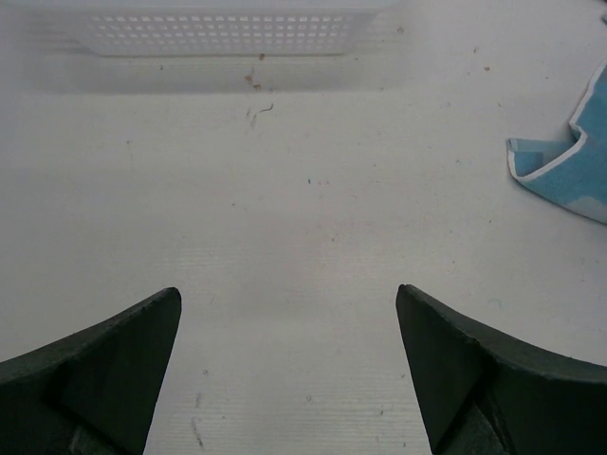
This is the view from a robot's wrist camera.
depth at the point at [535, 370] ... 6.8 cm.
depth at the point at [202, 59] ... 39.3 cm.
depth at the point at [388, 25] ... 42.3 cm.
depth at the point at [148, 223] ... 34.7 cm.
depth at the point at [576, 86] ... 42.2 cm.
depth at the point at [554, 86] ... 42.0 cm.
